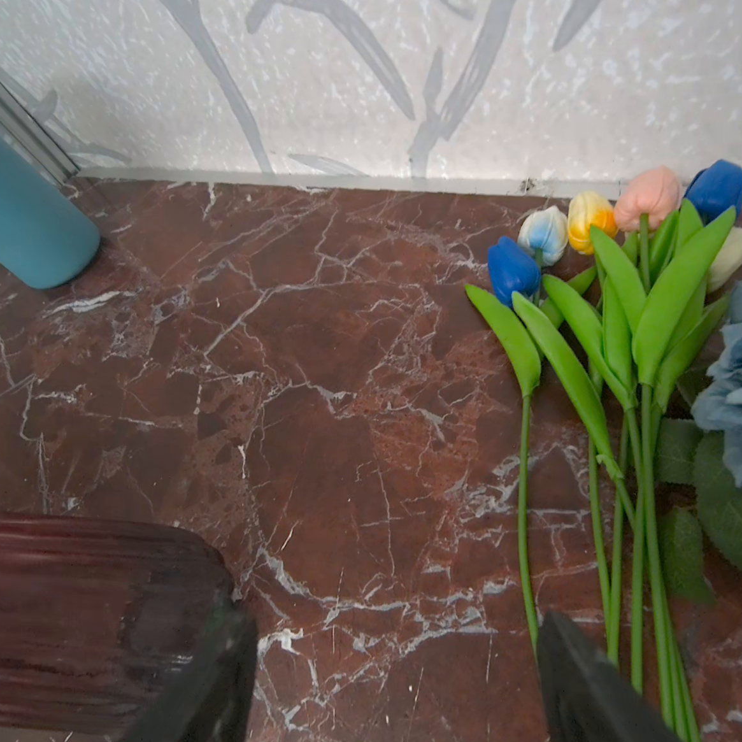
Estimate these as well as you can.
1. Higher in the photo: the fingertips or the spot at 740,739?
The fingertips
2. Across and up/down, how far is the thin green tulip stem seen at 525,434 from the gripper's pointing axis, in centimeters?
Right: 8.0 cm; down: 5.9 cm
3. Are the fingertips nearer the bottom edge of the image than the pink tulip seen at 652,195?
Yes
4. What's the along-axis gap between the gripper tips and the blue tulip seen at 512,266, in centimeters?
23.9 cm
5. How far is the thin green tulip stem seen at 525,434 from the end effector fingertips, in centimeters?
19.5 cm
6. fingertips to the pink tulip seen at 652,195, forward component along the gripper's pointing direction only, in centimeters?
23.6 cm
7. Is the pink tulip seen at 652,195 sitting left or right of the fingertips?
Right
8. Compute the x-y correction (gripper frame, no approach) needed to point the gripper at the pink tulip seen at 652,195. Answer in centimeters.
Right: 16.3 cm; up: 6.6 cm
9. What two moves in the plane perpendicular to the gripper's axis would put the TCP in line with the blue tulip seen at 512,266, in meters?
Right: 0.079 m; up: 0.023 m
